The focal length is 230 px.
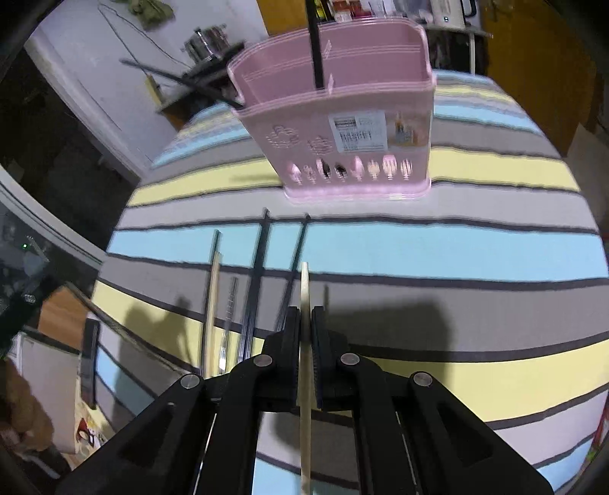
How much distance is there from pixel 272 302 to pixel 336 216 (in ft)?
0.30

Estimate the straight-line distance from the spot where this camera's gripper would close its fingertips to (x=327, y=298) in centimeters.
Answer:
4.6

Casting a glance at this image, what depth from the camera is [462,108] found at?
0.707 feet

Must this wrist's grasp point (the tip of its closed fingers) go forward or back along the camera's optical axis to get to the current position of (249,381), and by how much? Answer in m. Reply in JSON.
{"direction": "back", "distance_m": 0.063}

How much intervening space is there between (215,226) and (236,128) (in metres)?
0.21

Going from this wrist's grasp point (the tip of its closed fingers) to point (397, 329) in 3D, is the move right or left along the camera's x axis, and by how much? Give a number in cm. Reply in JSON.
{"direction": "right", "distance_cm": 6.3}

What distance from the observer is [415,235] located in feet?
0.55

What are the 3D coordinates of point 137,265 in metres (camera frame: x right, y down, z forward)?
(-0.244, 0.015, 0.281)

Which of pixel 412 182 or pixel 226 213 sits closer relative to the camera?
pixel 412 182

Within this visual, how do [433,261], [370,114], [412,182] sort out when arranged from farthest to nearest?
1. [412,182]
2. [433,261]
3. [370,114]

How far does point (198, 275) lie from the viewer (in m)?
0.23

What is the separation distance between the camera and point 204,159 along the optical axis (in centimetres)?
33.6

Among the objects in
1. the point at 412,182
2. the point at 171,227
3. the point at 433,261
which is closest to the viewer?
the point at 433,261

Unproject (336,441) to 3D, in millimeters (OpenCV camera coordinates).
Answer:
(23, 129, 123)

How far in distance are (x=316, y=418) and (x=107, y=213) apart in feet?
10.60

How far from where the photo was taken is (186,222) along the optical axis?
0.27 meters

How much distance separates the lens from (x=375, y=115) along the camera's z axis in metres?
0.13

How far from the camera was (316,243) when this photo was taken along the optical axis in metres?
0.20

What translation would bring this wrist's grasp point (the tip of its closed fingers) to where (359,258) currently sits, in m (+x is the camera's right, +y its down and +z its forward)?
(0.043, -0.034, 0.048)

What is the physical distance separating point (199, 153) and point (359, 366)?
40.8 cm

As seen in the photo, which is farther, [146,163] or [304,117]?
[146,163]

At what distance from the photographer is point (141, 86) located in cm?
86.2

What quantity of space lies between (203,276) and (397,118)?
0.726ft

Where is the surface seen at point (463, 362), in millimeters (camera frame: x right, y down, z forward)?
(108, 72, 118)

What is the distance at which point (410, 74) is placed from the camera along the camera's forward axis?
0.390 ft

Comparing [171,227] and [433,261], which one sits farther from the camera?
[171,227]

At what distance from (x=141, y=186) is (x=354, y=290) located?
0.48m
